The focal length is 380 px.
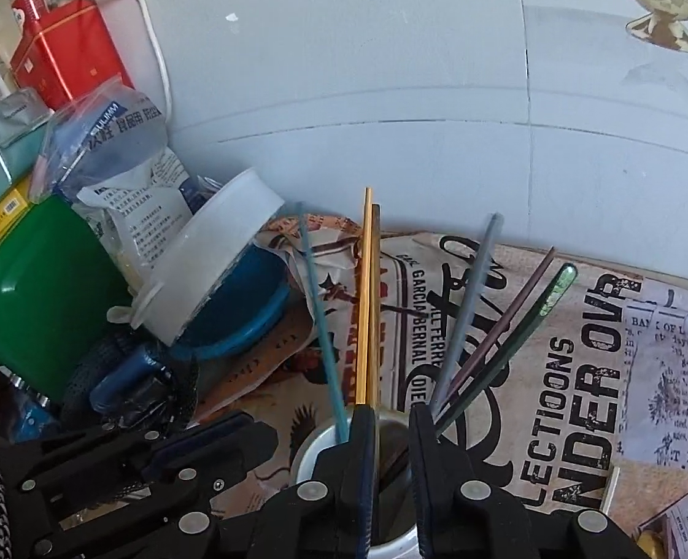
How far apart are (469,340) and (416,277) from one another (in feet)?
0.31

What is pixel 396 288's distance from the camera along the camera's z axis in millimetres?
393

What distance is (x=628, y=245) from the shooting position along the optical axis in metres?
0.26

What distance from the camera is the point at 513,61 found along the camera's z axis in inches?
8.42

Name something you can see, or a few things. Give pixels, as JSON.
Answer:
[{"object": "cup", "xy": [314, 453]}, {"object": "grey stick", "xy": [467, 312]}]

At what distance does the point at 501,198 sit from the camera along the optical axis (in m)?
0.30

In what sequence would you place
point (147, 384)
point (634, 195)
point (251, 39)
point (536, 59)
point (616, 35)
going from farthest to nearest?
point (147, 384), point (251, 39), point (634, 195), point (536, 59), point (616, 35)

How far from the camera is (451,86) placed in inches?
9.89

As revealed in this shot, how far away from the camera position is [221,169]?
43.1cm

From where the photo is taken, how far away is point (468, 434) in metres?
0.27

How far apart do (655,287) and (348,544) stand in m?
0.32

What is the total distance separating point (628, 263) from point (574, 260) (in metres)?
0.07

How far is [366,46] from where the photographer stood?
254 mm

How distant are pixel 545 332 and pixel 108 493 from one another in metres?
0.34

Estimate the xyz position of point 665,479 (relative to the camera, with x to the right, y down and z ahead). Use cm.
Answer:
(24.3, 14.6, 17.9)

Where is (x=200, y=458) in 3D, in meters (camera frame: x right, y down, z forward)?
(-0.056, 0.065, 0.123)

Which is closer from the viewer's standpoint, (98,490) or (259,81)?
(98,490)

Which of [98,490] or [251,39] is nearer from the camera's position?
[98,490]
